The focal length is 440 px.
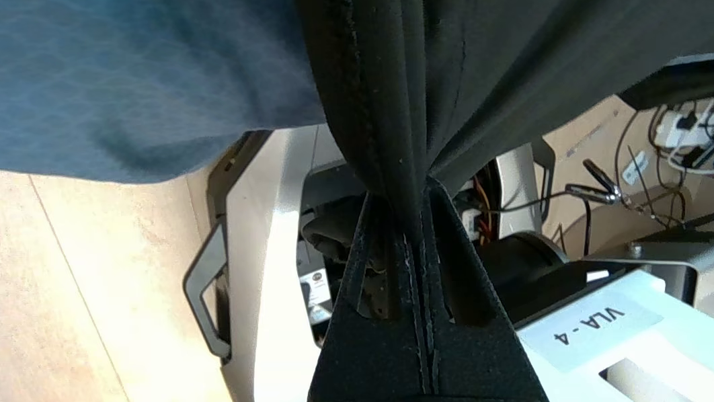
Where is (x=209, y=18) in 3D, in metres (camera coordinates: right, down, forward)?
(-0.037, -0.046, 0.111)

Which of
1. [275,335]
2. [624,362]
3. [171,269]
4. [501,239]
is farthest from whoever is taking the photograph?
[171,269]

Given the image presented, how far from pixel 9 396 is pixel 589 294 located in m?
0.91

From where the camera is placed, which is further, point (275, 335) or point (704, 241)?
point (275, 335)

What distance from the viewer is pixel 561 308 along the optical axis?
34.7cm

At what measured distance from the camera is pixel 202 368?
0.89 metres

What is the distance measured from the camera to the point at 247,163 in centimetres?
48.4

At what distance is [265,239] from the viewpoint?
52.4 cm

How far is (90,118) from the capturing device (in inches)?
4.90

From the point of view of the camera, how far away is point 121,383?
825mm

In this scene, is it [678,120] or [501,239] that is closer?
[501,239]

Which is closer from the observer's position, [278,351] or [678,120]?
[278,351]

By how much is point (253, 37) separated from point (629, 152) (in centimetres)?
127.0

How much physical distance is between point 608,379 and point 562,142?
80.0cm

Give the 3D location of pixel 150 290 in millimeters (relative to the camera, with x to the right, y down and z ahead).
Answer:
(-360, 157, 767)

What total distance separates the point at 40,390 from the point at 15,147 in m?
0.85

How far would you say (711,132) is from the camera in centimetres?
119.7

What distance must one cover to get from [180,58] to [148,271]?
0.72 meters

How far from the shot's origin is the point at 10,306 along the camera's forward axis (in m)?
0.68

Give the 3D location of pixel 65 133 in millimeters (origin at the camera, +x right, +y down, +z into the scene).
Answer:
(-84, -20, 127)

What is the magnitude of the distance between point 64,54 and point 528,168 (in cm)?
64.6

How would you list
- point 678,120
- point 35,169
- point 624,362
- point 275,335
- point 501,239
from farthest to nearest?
point 678,120
point 275,335
point 501,239
point 624,362
point 35,169

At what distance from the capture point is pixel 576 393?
277mm
